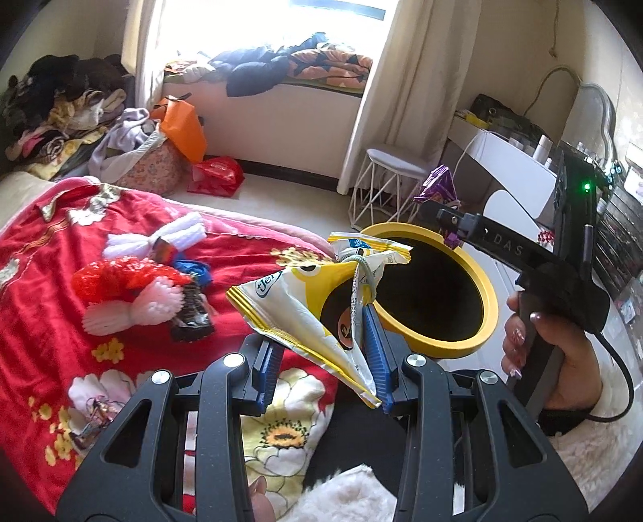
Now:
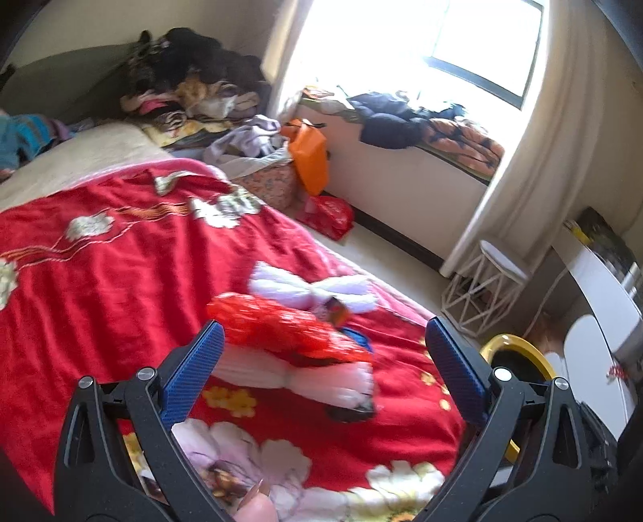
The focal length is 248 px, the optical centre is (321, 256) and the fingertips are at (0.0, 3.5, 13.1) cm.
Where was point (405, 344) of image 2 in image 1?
[253, 259]
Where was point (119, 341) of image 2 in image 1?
[37, 341]
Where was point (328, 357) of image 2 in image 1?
[138, 282]
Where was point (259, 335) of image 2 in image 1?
[101, 287]
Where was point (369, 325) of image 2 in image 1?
[216, 253]
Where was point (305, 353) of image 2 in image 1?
[126, 287]
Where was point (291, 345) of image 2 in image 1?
[117, 285]
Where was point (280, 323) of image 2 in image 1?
[106, 270]
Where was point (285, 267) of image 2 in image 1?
[135, 232]
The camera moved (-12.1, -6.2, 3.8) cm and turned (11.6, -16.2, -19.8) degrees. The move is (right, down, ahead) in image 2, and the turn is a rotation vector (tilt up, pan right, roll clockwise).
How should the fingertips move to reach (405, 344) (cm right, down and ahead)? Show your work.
Same point in image 1: (253, 259)
Lens distortion: too large to triangulate
Estimated depth ≈ 30.7 cm
Right of the camera ≈ 11.4 cm
Down from the camera ≈ 12.0 cm
Offset = (right, down, depth) - fingertips = (11.4, 12.0, 30.7) - (0.0, 3.5, 13.1) = (11.4, 8.5, 17.6) cm
Between the fingers? no
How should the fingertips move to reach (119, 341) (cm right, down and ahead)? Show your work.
Same point in image 1: (37, 341)
Lens distortion: too large to triangulate
Estimated depth ≈ 17.0 cm
Right of the camera ≈ -19.7 cm
Down from the camera ≈ 8.3 cm
Offset = (right, down, depth) - fingertips = (-19.7, 8.3, 17.0) - (0.0, 3.5, 13.1) = (-19.7, 4.8, 3.9) cm
Between the fingers? no
